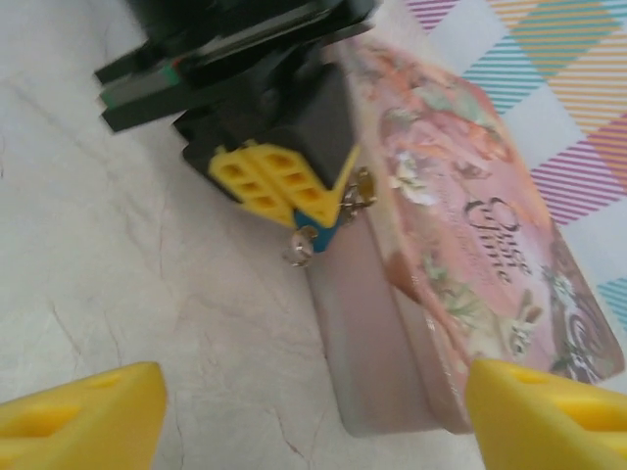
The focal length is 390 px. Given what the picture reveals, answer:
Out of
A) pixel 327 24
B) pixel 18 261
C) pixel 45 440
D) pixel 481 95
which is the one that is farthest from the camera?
pixel 481 95

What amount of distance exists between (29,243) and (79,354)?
0.06 metres

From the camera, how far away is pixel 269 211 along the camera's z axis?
0.17 meters

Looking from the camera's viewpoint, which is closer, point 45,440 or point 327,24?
point 45,440

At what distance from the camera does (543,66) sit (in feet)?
1.62

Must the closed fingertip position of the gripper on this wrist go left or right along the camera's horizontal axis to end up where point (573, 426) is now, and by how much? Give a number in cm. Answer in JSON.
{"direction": "right", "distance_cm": 4.1}

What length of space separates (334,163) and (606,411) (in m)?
0.11

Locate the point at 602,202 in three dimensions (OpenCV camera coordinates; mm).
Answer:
(368, -43, 479)

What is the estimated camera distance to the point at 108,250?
0.634 feet

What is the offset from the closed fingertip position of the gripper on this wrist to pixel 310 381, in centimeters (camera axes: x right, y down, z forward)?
(-0.1, 4.8, 12.7)

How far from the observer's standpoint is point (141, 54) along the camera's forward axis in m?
0.13

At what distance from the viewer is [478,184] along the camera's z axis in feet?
0.82

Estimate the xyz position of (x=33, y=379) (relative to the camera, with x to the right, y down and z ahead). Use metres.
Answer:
(-0.112, 0.058, 0.155)

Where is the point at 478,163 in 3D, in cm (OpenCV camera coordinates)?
(11.7, -5.1, 26.3)

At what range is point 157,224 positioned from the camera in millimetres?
214

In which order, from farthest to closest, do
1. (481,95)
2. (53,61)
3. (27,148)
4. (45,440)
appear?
(481,95) > (53,61) > (27,148) > (45,440)

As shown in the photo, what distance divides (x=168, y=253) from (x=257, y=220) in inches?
2.45

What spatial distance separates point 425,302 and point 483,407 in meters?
0.09

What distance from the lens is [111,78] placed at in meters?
0.14

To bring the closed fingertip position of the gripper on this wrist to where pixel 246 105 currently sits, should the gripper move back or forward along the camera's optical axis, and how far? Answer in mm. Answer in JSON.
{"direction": "forward", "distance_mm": 29}

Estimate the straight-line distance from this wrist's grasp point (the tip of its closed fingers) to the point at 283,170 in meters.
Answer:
0.08

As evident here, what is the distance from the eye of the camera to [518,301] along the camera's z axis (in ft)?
0.69

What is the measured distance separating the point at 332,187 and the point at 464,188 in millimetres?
124

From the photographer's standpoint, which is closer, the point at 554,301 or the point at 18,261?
the point at 18,261

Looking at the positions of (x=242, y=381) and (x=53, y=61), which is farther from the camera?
(x=53, y=61)

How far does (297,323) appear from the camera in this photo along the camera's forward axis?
0.23m

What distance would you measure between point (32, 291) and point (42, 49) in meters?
0.15
